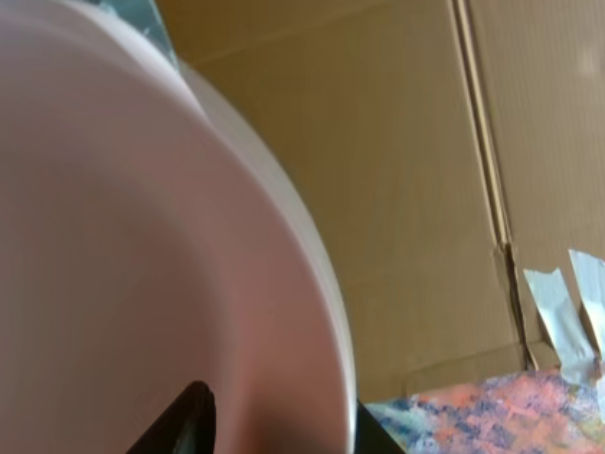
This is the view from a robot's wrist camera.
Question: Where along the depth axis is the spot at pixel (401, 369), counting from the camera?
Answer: Approx. 78 centimeters

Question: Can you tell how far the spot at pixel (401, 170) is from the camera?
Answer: Approx. 69 centimeters

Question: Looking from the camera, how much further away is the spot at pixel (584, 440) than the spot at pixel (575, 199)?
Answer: Approx. 12 centimeters

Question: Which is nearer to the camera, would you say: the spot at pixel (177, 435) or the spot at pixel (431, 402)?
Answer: The spot at pixel (177, 435)

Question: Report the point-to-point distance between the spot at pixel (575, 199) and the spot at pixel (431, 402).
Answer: Approx. 39 centimeters

